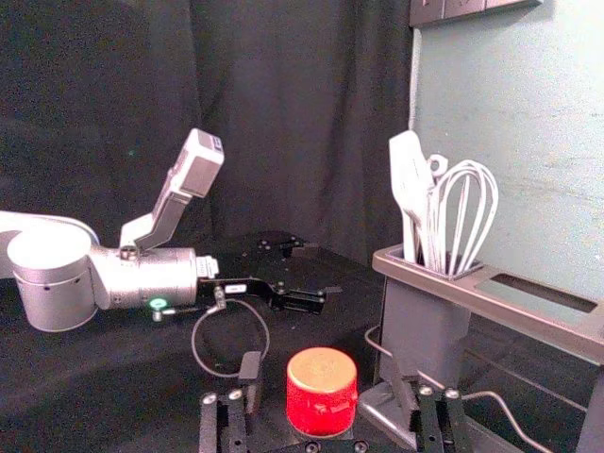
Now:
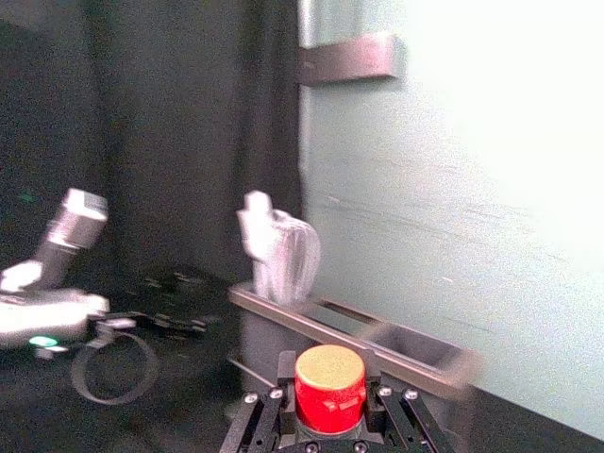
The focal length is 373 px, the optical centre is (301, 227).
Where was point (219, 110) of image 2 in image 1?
[319, 61]
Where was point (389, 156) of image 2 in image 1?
[523, 106]
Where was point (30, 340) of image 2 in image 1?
[142, 300]
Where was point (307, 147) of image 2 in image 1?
[415, 102]
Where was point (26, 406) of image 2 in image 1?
[140, 366]
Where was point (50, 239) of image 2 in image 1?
[166, 186]
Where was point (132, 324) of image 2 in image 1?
[244, 289]
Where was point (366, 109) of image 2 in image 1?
[496, 49]
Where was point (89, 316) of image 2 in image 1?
[199, 278]
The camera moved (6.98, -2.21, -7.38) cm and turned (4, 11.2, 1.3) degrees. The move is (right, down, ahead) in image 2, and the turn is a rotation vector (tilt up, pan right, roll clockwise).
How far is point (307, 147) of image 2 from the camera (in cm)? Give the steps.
Same point in image 1: (415, 102)
Lens distortion: small
With the camera's turn undone = (415, 102) rotated by (-4, -11.2, -1.3) degrees = (335, 133)
Parallax in x = 335 − 307 = 28 px
Pixels from centre = 335 − 301 = 34 px
Depth = (focal length × move right − pixels from centre × move ahead) / parallax = (373 × 6.98 − 34 × (-7.38)) / 28 = (2603.54 − (-250.92)) / 28 = 2854.46 / 28 = 101.9 cm
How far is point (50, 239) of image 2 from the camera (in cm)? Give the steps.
Same point in image 1: (166, 186)
Lens distortion: small
With the camera's turn undone = (166, 186) rotated by (-4, -11.2, -1.3) degrees = (76, 214)
Parallax in x = 76 − 50 = 26 px
Pixels from centre = 76 − 301 = -225 px
Depth = (focal length × move right − pixels from centre × move ahead) / parallax = (373 × 6.98 − (-225) × (-7.38)) / 26 = (2603.54 − 1660.5) / 26 = 943.04 / 26 = 36.3 cm
